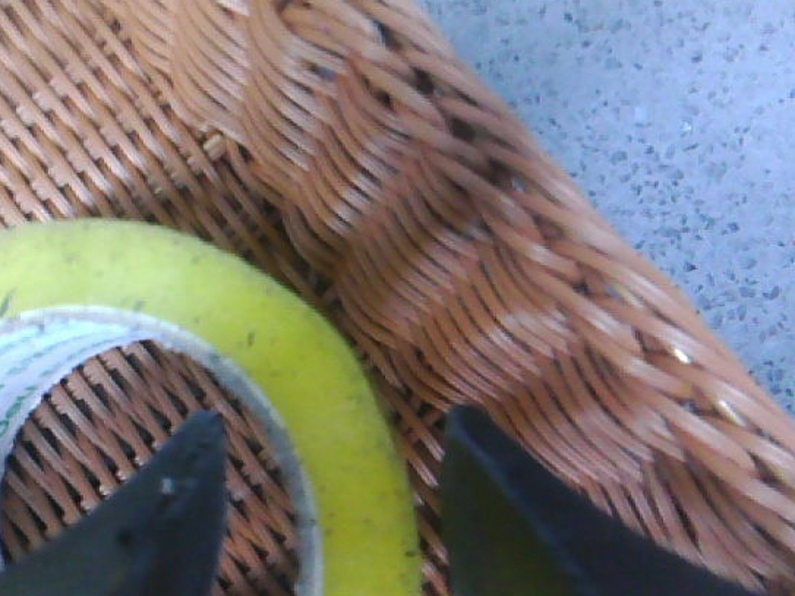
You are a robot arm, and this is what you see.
For the TCP to aim directly at the brown woven wicker basket at pixel x=286, y=114, the required in-plane correction is 0.7 cm left and 5.4 cm up.
